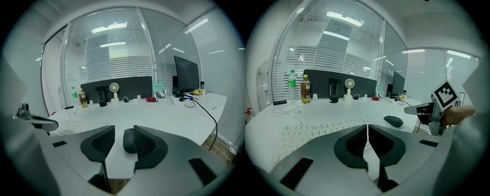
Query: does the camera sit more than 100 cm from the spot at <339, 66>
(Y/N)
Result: N
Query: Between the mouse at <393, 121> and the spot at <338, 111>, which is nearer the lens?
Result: The closer one is the mouse at <393, 121>.
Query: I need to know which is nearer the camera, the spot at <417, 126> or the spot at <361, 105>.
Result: I'd say the spot at <361, 105>.
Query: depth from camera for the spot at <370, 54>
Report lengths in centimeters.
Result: The camera is 70.0 cm from the spot at <370, 54>.
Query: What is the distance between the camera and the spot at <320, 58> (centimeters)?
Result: Approximately 38.6 cm.
